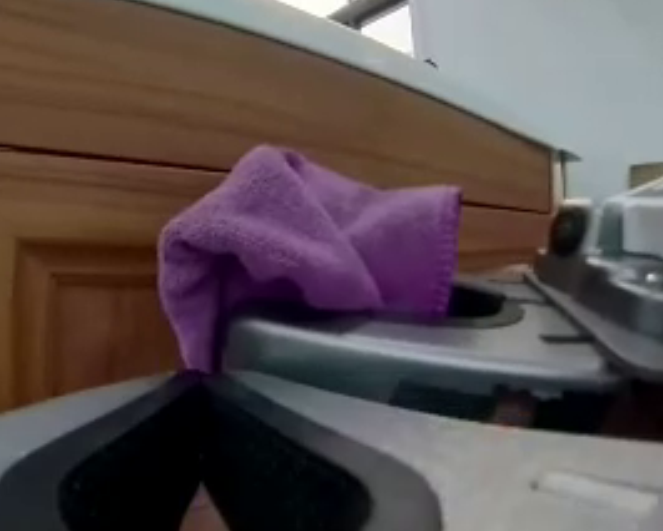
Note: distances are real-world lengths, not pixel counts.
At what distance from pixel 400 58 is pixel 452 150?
8.4cm

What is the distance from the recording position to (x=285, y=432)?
80 mm

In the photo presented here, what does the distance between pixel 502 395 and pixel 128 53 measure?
0.170 m

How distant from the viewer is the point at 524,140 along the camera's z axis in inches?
15.39

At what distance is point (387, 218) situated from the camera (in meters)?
0.120

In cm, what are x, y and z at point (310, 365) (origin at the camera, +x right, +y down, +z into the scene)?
(-0.5, 2.6, 10.0)

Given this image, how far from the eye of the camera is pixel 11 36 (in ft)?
0.290

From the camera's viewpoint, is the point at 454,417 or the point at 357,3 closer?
the point at 454,417

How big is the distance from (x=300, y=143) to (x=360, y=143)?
45 mm

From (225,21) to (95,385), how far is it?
0.591 feet

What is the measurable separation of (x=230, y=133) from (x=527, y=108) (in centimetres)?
267.7

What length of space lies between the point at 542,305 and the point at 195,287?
0.365ft

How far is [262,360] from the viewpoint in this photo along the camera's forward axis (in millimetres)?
103

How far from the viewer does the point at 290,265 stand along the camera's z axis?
97mm

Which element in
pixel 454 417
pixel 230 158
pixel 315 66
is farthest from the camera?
pixel 315 66

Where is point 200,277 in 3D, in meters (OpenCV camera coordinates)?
(-0.035, 0.004, 0.099)

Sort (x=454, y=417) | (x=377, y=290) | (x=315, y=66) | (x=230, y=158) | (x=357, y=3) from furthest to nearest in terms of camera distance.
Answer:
1. (x=357, y=3)
2. (x=315, y=66)
3. (x=230, y=158)
4. (x=377, y=290)
5. (x=454, y=417)

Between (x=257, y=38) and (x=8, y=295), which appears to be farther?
(x=257, y=38)

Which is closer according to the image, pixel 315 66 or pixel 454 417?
pixel 454 417

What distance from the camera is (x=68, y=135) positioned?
11.2 centimetres

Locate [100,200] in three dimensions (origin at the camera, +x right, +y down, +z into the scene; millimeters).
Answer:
(-89, -23, 126)

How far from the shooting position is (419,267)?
0.390ft

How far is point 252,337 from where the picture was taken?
103mm
